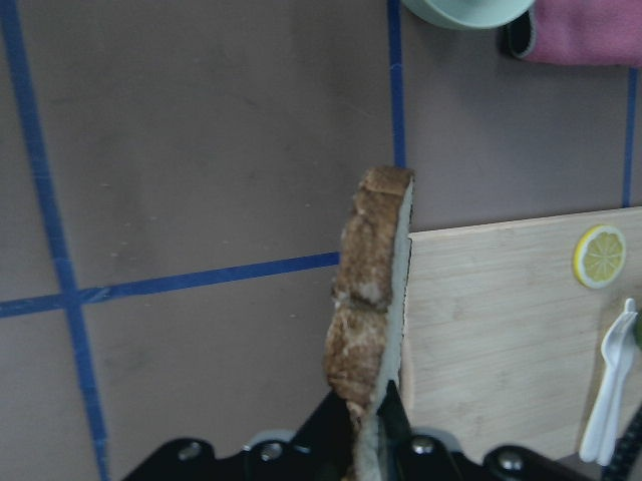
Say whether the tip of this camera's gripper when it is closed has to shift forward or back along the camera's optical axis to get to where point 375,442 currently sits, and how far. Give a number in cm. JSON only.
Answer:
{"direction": "back", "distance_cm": 2.3}

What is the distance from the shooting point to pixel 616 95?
1.322 feet

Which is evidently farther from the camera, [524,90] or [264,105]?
[524,90]

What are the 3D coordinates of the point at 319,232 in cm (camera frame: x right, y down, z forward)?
(-0.3, -0.6, 33.9)

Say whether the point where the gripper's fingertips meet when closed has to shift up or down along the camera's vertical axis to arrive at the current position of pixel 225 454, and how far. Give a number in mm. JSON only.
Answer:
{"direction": "down", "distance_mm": 103}

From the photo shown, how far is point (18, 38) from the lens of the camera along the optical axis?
258mm

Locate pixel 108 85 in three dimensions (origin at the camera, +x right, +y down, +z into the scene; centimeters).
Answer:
(-12.7, -9.2, 27.7)

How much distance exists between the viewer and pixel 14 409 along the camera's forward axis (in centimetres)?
29.5

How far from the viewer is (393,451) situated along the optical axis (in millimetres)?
112

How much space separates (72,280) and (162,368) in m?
0.08

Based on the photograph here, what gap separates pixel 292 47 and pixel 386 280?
232mm

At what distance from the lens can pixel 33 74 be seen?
26.3cm

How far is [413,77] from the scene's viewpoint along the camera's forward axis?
1.113 feet

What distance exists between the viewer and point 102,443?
318 millimetres

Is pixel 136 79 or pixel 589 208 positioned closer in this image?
pixel 136 79

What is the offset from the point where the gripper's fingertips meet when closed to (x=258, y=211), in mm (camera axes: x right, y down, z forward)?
(-56, -77, 161)

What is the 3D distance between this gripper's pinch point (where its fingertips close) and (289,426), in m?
0.22

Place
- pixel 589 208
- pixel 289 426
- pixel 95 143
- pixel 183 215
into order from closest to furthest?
pixel 95 143 < pixel 183 215 < pixel 289 426 < pixel 589 208

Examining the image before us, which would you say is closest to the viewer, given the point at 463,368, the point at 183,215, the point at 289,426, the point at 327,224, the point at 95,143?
the point at 95,143

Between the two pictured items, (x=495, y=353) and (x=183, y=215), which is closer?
(x=183, y=215)

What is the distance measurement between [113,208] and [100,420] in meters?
0.14

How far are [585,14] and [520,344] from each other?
0.27m

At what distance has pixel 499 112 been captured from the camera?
1.207 ft

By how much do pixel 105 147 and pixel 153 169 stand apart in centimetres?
3.0

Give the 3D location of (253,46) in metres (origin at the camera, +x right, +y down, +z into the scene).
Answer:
(-0.045, -0.125, 0.299)

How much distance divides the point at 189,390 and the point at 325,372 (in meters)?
0.23

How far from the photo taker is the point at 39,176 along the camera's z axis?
0.901 feet
